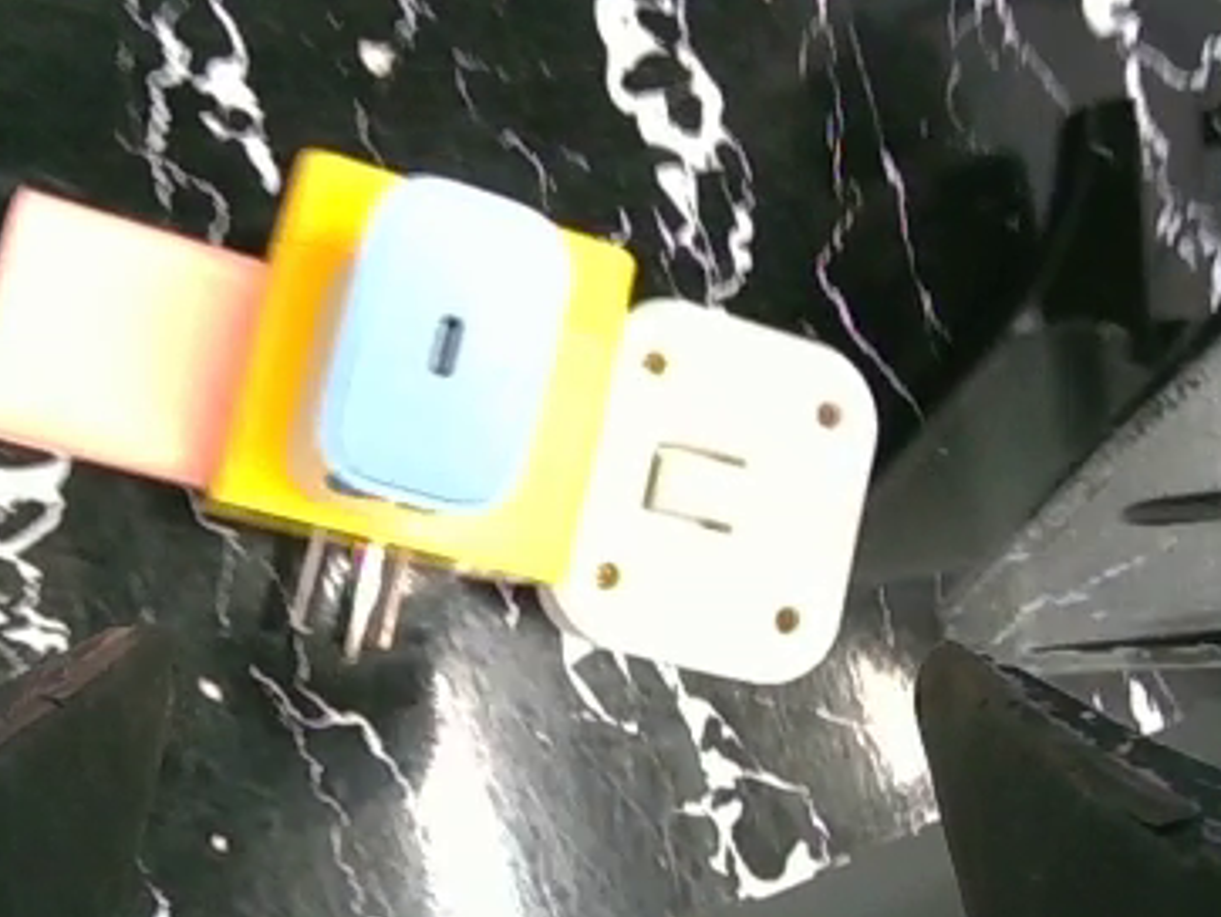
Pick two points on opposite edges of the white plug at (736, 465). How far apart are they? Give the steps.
True size ≈ 6.5 cm
Edge pixels: (675, 662), (778, 331)
Size in the image = √((778 - 675)² + (662 - 331)²) = 347 px
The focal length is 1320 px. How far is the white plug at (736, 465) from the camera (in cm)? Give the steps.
Depth = focal length · true size / size in the image = 1320 · 6.5 / 347 = 24.7 cm
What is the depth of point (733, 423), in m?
0.243
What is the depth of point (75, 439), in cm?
21.8
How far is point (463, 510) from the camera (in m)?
0.171
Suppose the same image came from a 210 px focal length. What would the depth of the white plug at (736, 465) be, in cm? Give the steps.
Depth = focal length · true size / size in the image = 210 · 6.5 / 347 = 3.9 cm
